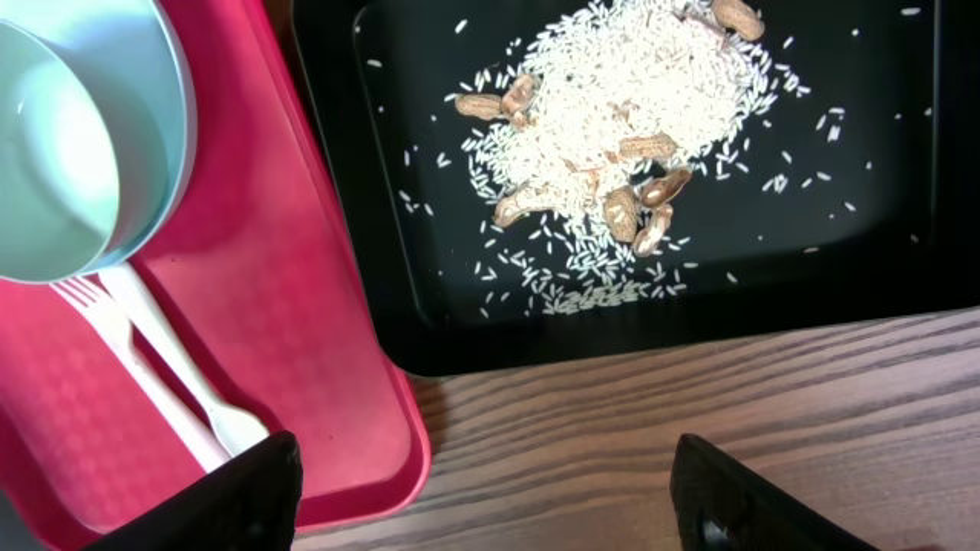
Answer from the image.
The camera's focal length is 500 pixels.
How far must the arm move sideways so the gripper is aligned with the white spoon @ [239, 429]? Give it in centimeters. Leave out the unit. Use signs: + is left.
14.7
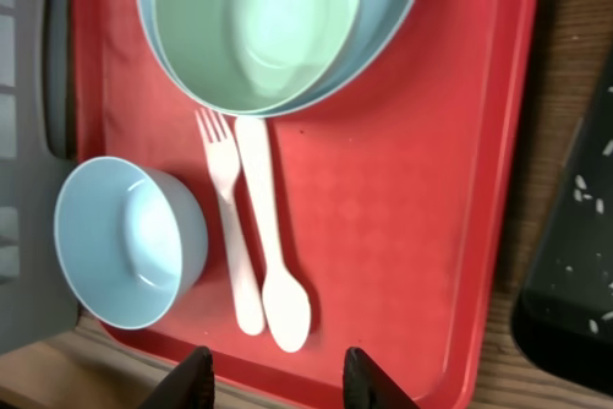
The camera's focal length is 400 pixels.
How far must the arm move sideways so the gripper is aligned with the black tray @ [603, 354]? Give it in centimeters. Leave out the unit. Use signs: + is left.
-16.0
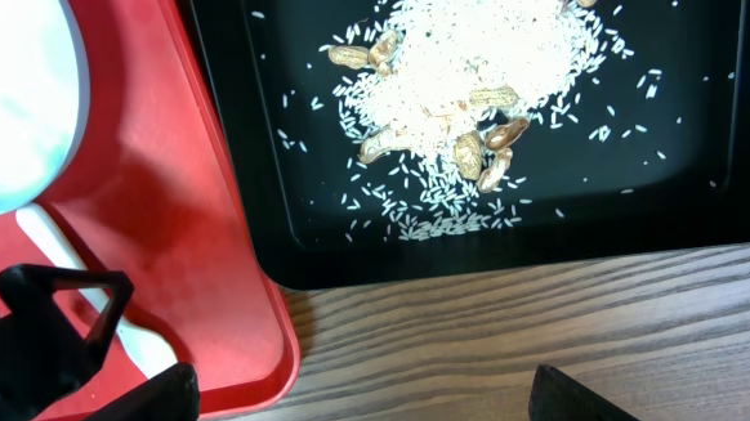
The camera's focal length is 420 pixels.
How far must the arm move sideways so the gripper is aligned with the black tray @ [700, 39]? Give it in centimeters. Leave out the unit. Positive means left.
-16.6
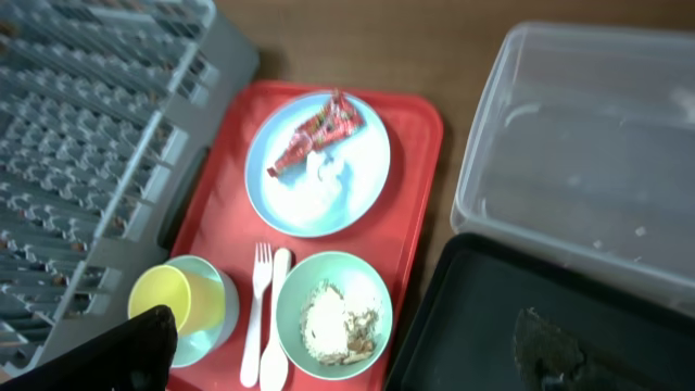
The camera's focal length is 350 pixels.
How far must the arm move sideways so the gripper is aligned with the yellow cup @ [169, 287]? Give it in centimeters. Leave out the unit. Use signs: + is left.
18.9
